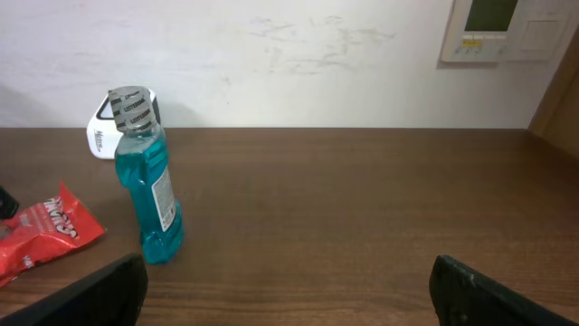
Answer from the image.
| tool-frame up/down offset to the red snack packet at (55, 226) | Down 12.1 centimetres. |
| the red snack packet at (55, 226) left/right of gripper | Left. |
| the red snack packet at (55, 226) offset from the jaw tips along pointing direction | 18.0 centimetres. |
